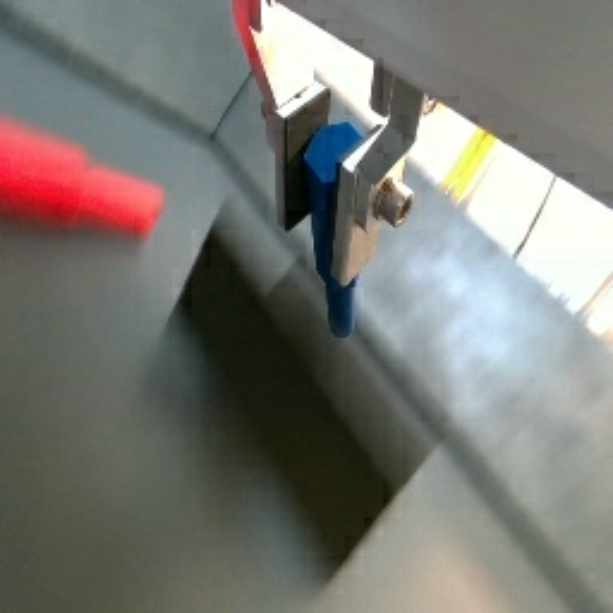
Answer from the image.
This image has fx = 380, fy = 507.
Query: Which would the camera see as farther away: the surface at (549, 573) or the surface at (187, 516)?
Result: surface at (549, 573)
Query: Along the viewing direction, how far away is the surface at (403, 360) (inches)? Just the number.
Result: 14.5
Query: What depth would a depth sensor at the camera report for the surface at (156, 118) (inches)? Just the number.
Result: 16.3
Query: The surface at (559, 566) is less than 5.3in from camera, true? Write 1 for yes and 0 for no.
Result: 0
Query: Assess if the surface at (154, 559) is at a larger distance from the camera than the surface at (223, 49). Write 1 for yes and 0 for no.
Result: 0
